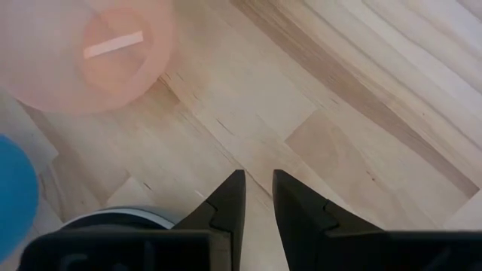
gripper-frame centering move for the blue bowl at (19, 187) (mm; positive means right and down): -223, 72
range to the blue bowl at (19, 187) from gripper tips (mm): 257
